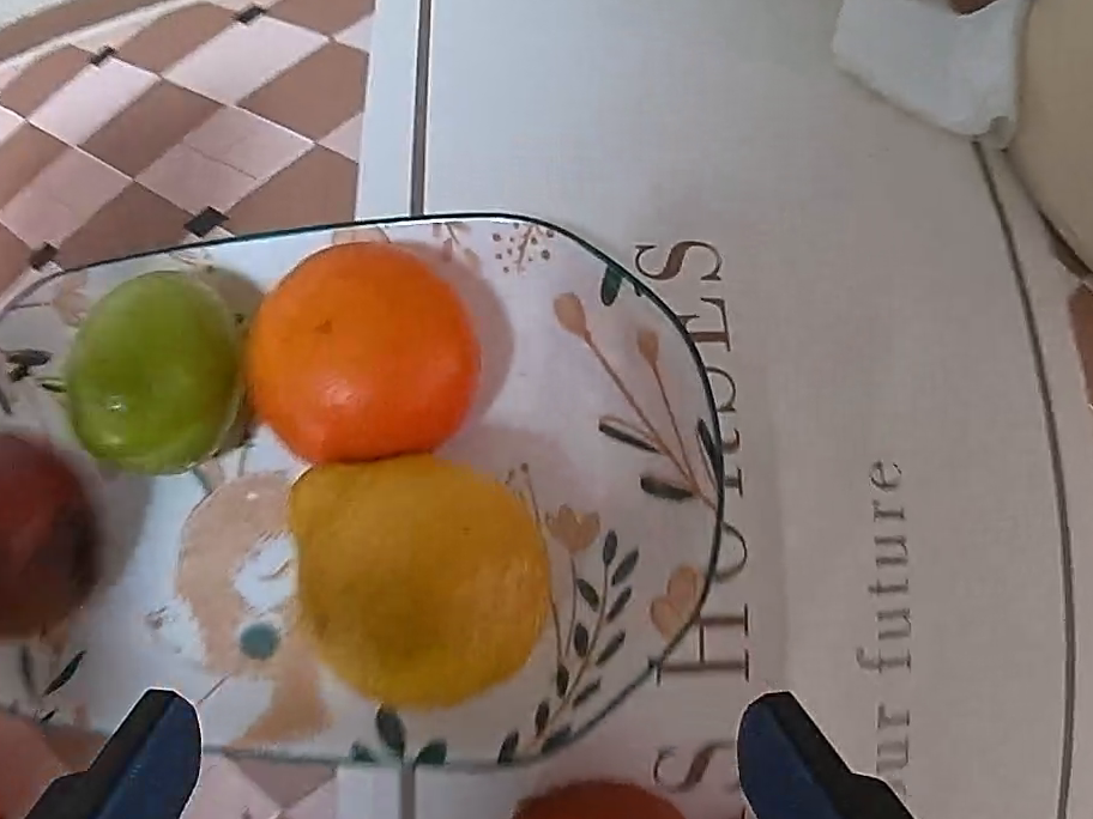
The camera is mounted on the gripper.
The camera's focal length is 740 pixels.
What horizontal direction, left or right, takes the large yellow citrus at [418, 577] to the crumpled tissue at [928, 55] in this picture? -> Right.
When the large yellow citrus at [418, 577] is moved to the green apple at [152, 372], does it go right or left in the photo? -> Left.
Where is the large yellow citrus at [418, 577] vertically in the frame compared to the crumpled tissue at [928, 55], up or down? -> Down.
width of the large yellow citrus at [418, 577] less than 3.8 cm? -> No.
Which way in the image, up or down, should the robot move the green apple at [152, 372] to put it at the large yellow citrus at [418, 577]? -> Down.
